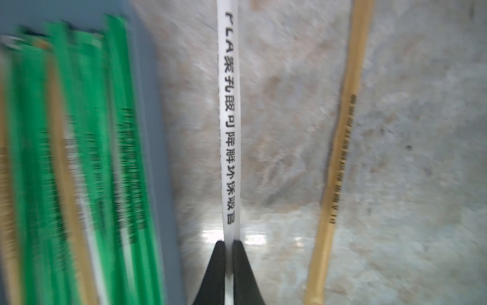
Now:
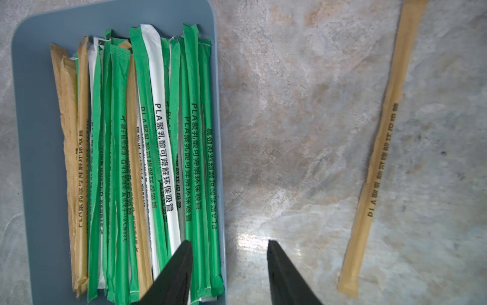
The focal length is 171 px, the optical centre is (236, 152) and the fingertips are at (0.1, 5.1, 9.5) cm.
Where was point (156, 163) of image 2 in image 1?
[92, 180]
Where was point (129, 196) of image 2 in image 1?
[62, 220]
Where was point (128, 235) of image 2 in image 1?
[66, 264]
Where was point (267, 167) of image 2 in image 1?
[220, 174]
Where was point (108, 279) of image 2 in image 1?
out of view
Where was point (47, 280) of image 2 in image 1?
out of view
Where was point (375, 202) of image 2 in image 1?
[337, 207]
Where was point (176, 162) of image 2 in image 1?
[112, 177]
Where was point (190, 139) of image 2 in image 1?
[126, 150]
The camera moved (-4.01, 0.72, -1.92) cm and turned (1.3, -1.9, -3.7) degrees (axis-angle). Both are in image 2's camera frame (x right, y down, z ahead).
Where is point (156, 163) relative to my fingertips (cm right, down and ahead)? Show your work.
Match in image 1: (92, 180)
Lens distortion: small
Without the rotation = (92, 180) rotated by (-1.3, 1.9, 3.7) degrees = (99, 174)
Disparity in x = 99 − 156 = -57 px
Pixels from centre = 99 − 236 = -137 px
Depth = (focal length × move right − pixels from centre × move ahead) ÷ disparity = (171 × (-4.01) − (-137) × (-1.92)) ÷ (-57) = (-685.71 − 263.04) ÷ (-57) = -948.75 ÷ (-57) = 16.6 cm
Right of the camera = (x − centre x) × depth ÷ focal length = (156 − 236) × 16.6 ÷ 171 = -7.8 cm
Down from the camera = (y − centre y) × depth ÷ focal length = (163 − 152) × 16.6 ÷ 171 = 1.1 cm
From the fingertips = (right, down, depth) − fingertips = (-7.8, 1.1, 16.6) − (0.1, 5.1, 9.5) = (-7.9, -4.0, 7.1) cm
Would closing now pinch that exact spot? no
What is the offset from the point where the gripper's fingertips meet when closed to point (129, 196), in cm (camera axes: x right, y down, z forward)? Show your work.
Match in image 1: (62, 220)
Lens distortion: small
Without the rotation = (62, 220) rotated by (-1.3, 1.9, 3.7) degrees = (68, 211)
Disparity in x = 68 − 129 = -61 px
Pixels from centre = 68 − 236 = -168 px
Depth = (focal length × move right − pixels from centre × move ahead) ÷ disparity = (171 × (-4.01) − (-168) × (-1.92)) ÷ (-61) = (-685.71 − 322.56) ÷ (-61) = -1008.27 ÷ (-61) = 16.5 cm
Right of the camera ≈ -10.3 cm
Down from the camera ≈ 4.0 cm
From the fingertips = (right, down, depth) − fingertips = (-10.3, 4.0, 16.5) − (0.1, 5.1, 9.5) = (-10.4, -1.1, 7.0) cm
Would closing now pinch that exact spot? no
